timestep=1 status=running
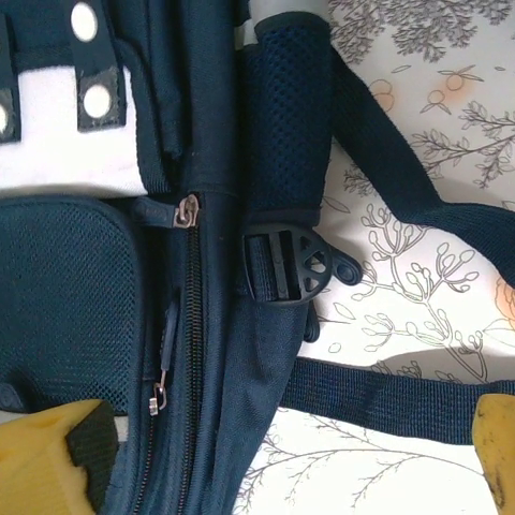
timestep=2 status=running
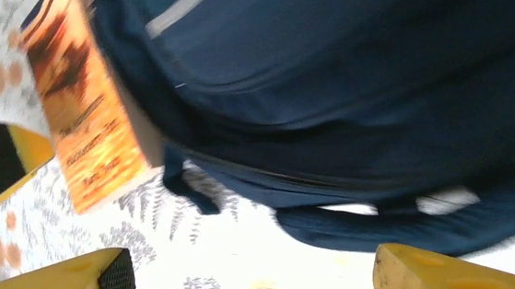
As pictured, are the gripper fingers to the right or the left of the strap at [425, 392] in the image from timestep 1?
left
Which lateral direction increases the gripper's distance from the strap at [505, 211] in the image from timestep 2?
left
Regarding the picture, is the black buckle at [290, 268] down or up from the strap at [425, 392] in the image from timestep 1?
up
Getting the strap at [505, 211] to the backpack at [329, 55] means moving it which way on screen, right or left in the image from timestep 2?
left
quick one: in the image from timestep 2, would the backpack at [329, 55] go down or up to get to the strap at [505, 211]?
down
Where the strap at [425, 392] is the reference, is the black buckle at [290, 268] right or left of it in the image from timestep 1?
left
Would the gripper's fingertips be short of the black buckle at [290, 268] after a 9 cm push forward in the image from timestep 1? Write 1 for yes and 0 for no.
0
